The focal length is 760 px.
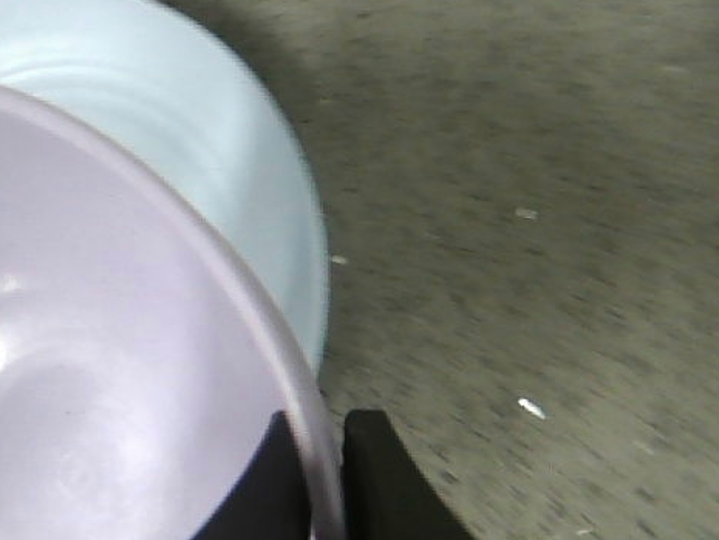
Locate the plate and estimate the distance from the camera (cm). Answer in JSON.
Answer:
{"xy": [192, 115], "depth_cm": 27.0}

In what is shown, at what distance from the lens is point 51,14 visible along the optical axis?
0.935 ft

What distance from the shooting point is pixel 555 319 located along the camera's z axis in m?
0.245

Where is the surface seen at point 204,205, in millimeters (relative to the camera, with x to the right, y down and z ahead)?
(-53, -23, 264)

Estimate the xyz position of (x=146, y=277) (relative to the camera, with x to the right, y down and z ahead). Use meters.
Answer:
(-0.039, 0.001, 0.138)

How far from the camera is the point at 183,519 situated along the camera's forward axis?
0.468 ft

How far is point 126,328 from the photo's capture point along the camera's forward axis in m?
0.144

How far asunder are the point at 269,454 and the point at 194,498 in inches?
1.98

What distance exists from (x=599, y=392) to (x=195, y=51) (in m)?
0.173

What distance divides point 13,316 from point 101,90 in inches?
6.20

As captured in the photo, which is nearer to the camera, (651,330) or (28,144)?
(28,144)

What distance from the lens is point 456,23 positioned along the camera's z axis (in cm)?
27.6

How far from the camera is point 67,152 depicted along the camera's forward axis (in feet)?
0.415

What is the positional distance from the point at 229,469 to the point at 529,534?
12.8cm

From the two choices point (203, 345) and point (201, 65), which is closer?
point (203, 345)

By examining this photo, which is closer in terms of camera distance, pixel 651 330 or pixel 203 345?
pixel 203 345

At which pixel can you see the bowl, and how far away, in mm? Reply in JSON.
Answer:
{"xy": [40, 393], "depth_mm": 151}

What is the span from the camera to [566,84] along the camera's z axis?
263mm

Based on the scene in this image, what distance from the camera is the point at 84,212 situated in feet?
0.442
